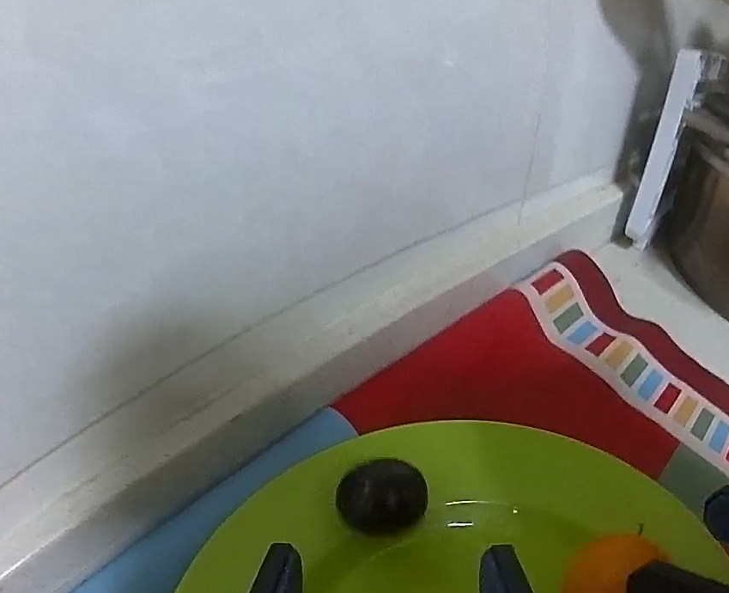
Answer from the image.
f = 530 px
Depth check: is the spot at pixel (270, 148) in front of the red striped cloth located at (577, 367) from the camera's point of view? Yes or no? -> Yes.
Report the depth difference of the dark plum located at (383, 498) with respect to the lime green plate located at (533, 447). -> -2.8 centimeters.
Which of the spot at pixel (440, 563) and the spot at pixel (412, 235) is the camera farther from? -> The spot at pixel (412, 235).
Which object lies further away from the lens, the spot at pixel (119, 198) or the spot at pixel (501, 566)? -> The spot at pixel (119, 198).
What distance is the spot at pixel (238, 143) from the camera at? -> 15.2 centimeters.
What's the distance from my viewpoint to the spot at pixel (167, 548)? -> 16.3 centimeters.
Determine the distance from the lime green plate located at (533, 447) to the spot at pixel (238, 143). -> 15.7 centimeters.
